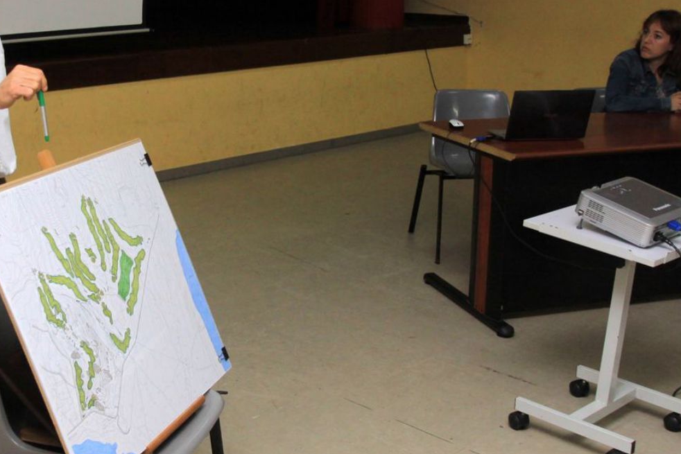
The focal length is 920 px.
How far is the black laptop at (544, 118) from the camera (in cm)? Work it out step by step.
Edges: (508, 115), (590, 115)
Real span ≈ 29.9 cm
Apparent span = 590 - 508 = 82 px
Depth = focal length · real span / apparent span = 920 · 29.9 / 82 = 335.5 cm
